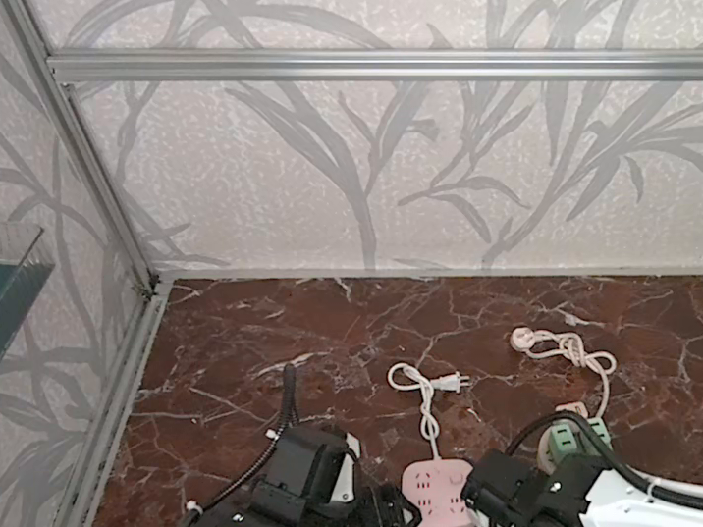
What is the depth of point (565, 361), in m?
1.10
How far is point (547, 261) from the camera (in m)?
1.28
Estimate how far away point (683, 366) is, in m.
1.12
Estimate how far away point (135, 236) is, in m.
1.20
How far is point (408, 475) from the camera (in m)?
0.97
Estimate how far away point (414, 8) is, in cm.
93.0
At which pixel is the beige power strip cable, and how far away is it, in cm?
(534, 342), 112.6 cm
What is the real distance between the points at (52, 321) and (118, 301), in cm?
20.1
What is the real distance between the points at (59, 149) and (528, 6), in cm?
68.8
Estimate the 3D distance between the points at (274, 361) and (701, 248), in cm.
74.5
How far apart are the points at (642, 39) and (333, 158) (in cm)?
47.6
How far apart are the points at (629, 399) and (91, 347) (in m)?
0.83
